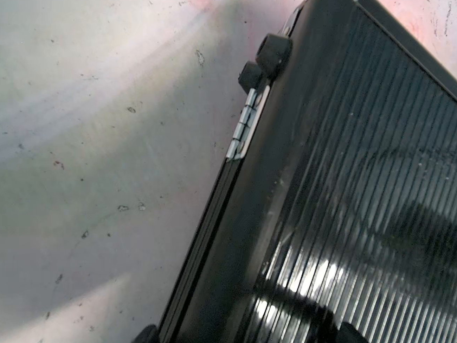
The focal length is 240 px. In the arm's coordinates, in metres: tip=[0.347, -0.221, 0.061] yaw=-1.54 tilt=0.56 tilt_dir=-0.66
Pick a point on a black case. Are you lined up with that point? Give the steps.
Black case: at (304, 278)
Spot straight below the gripper: (251, 317)
Gap right in the picture ≈ 0.016 m
Gap up in the picture ≈ 0.019 m
Picture right, in the arm's axes = (cos(yaw), sin(yaw)) = (cos(-1.54), sin(-1.54)) = (0.031, -1.000)
Picture up, in the arm's axes = (-sin(yaw), cos(yaw)) = (1.000, 0.031)
Move = gap right × picture right + gap up × picture up = 0.016 × (0.031, -1.000) + 0.019 × (1.000, 0.031) = (0.019, -0.015) m
Target = tip + move = (0.347, -0.221) + (0.019, -0.015) = (0.366, -0.236) m
Length of the move = √(0.019² + (-0.015)²) = 0.024 m
Lined up (within 0.02 m)? 0.024 ≥ 0.02, so no
